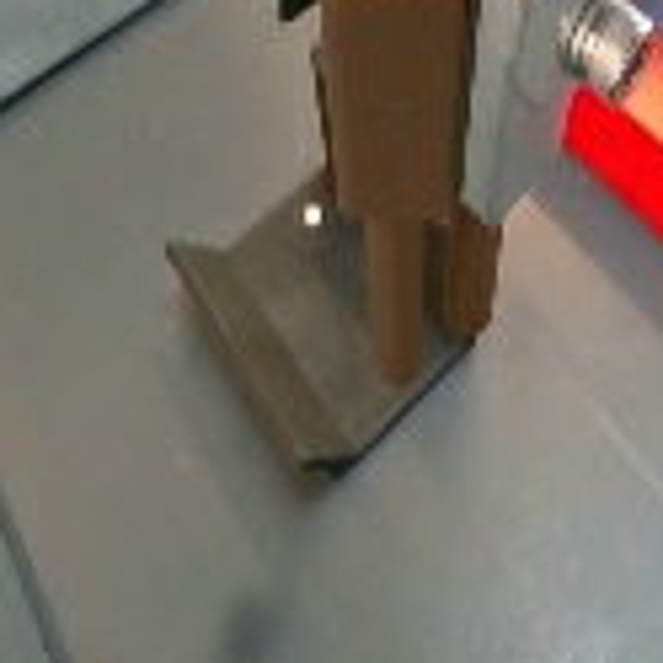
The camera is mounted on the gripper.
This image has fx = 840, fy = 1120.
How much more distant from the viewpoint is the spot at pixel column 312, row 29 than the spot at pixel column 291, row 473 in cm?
12.3
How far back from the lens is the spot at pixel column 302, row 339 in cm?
43.0
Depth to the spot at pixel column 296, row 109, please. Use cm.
50.5
